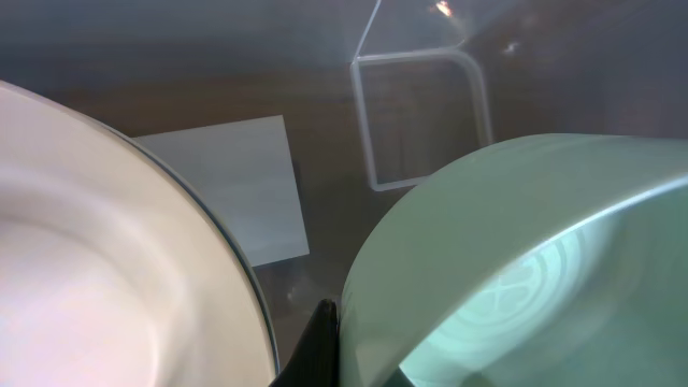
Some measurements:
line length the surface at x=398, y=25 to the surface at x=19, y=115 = 6.8 in
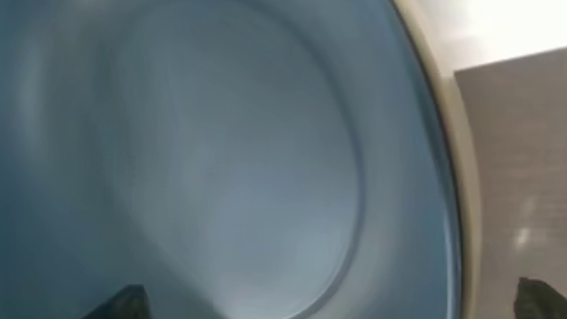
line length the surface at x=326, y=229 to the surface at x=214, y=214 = 1.8 in
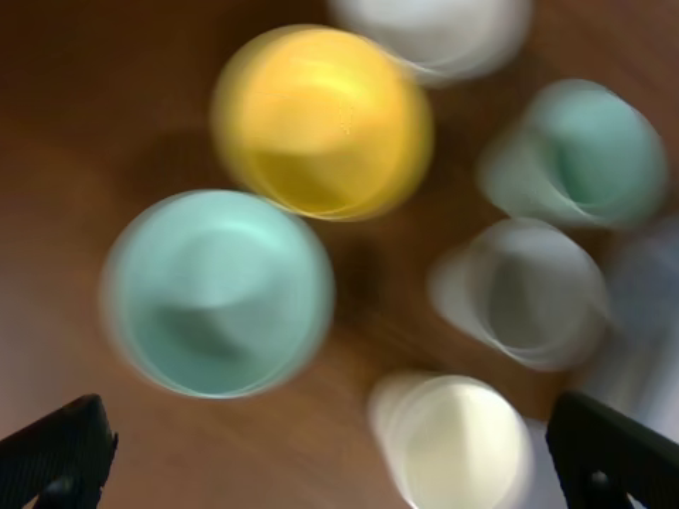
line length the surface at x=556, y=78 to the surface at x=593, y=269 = 6.2 in
